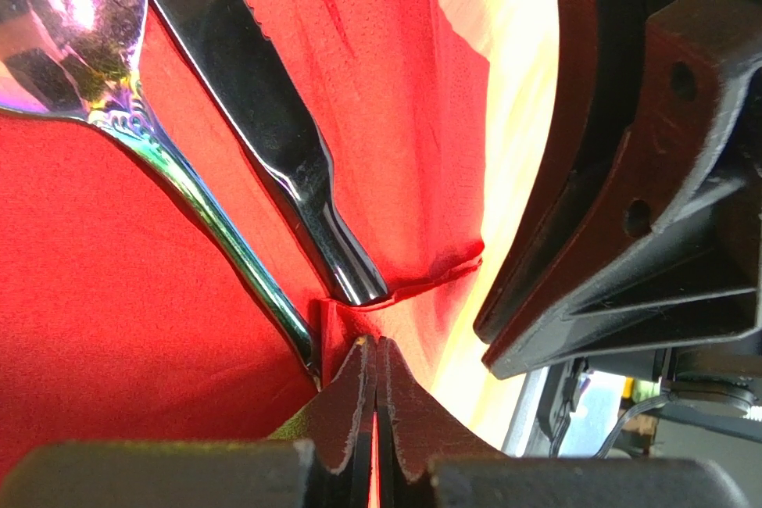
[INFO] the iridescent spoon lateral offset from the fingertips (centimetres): left: 4.6
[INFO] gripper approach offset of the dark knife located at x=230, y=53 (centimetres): 1.3
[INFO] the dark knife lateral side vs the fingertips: left
